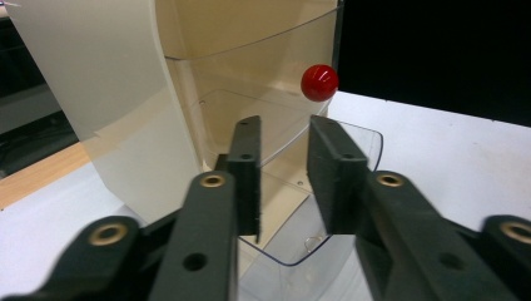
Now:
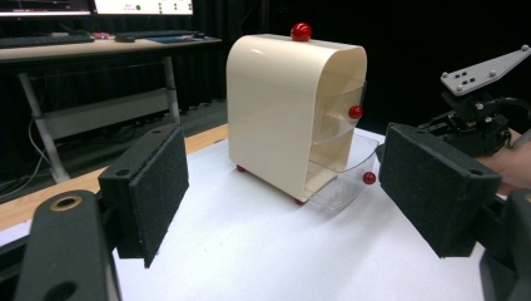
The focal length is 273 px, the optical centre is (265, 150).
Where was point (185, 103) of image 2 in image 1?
hidden
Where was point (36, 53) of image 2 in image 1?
out of view
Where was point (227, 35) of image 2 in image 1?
out of view
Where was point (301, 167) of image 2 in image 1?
hidden
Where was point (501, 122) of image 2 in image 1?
out of view
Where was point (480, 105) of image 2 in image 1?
out of view
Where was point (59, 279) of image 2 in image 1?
on the gripper
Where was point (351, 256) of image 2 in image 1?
out of view
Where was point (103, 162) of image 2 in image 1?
hidden
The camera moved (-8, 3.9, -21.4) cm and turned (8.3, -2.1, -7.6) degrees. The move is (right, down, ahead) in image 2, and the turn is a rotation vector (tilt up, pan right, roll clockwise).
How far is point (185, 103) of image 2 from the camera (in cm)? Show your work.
Same point in image 1: hidden, so can't triangulate
Depth by eye ≈ 241.2 cm
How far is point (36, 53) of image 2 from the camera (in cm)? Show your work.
Same point in image 1: out of view, so can't triangulate
Depth by eye ≈ 99.4 cm
